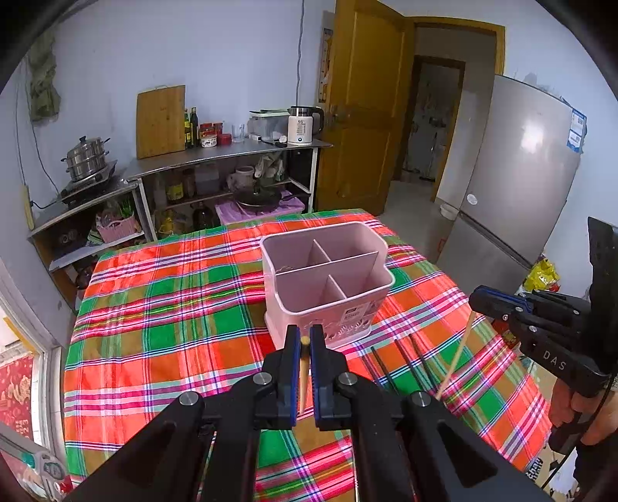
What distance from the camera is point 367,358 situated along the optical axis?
1.020 feet

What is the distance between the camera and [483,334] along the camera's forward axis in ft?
1.093

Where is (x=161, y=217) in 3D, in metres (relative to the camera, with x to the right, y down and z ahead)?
(-0.931, -0.336, 1.301)

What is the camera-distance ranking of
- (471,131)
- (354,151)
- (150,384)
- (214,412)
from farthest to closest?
(471,131), (354,151), (150,384), (214,412)

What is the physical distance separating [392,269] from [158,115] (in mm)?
1489

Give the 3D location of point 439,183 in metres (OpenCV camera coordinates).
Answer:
(1.726, -1.118, 2.573)

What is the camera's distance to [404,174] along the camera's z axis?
10.392 feet

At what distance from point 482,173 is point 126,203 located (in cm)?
172.1

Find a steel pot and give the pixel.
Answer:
[87,158]

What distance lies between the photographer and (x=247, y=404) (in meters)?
0.068

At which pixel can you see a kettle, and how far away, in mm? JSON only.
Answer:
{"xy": [303, 126], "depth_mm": 1148}

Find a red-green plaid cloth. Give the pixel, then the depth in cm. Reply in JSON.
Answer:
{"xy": [174, 309], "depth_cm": 33.3}

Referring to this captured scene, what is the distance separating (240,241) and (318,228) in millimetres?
261

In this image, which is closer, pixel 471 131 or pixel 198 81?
pixel 198 81

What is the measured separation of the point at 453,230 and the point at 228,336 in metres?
1.174

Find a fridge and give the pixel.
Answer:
[522,174]

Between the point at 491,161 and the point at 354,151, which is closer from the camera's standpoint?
the point at 491,161

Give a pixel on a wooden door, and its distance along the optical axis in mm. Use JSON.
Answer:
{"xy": [363, 108], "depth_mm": 1346}

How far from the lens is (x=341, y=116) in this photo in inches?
51.75

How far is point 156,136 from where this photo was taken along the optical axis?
1048mm

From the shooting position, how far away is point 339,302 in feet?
0.809

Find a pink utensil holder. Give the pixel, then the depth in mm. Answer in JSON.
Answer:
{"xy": [328, 270], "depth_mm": 277}

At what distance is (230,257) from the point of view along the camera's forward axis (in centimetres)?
45.9
